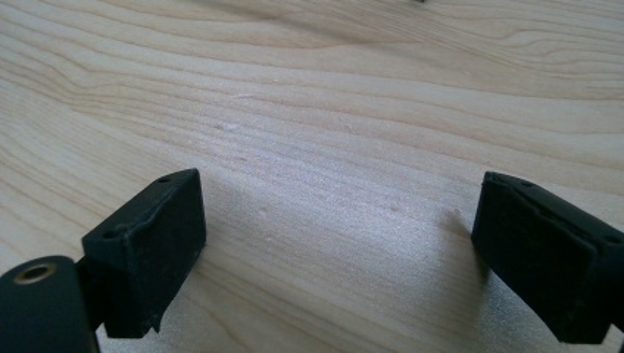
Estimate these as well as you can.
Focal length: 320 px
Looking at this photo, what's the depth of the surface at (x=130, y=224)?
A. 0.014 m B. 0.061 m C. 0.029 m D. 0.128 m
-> B.
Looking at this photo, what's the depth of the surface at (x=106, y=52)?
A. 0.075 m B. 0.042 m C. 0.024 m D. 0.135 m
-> D.
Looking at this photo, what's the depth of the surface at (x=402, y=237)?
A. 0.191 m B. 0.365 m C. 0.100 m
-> C.
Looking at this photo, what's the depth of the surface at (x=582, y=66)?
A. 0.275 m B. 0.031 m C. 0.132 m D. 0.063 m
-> C.
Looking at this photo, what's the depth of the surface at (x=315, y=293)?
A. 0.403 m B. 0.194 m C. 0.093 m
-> C.
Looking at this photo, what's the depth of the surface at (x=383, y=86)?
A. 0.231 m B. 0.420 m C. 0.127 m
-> C.
